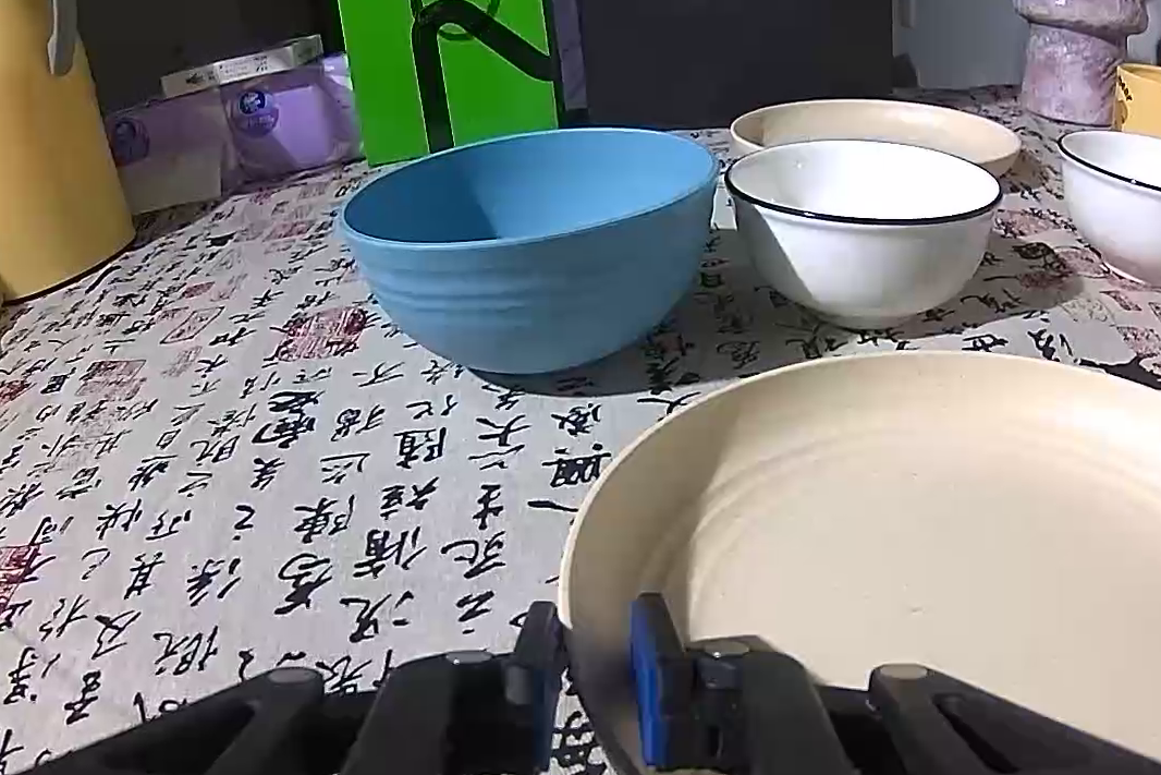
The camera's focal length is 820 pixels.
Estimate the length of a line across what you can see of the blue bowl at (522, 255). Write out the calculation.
Physical size ≈ 12.5 cm
Opposite edges: (367, 279), (708, 226)
Size in the image = √((708 − 367)² + (279 − 226)²) = 345 px
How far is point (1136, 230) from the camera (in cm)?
31.9
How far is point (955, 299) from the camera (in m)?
0.350
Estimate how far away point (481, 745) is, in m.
0.097
